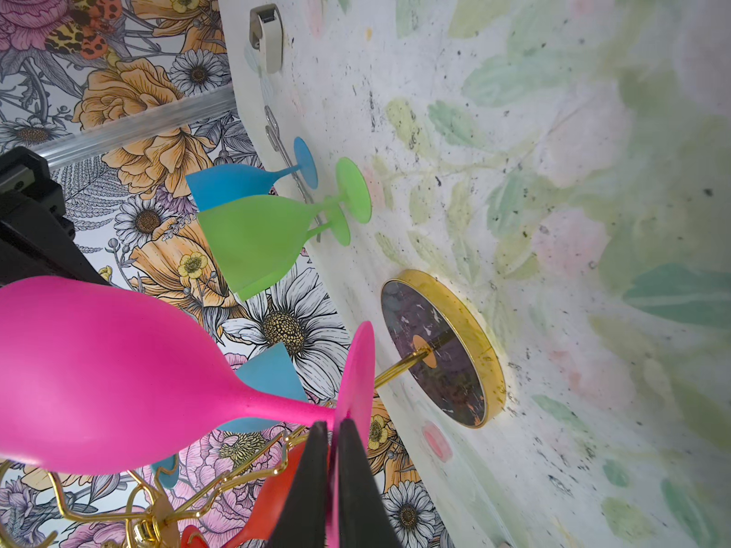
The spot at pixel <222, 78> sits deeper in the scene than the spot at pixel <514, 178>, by 21.4 inches.
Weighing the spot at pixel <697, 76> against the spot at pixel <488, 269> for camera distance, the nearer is the spot at pixel <697, 76>.
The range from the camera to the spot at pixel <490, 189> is 7.7 inches.
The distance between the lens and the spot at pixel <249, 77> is 20.5 inches.
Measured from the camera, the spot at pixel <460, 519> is 21.7 inches away.
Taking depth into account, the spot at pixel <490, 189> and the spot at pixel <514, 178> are 0.7 inches apart.
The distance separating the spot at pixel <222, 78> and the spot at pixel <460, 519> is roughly 39.3 inches.
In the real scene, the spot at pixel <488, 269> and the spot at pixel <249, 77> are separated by 20.8 inches, point to point.
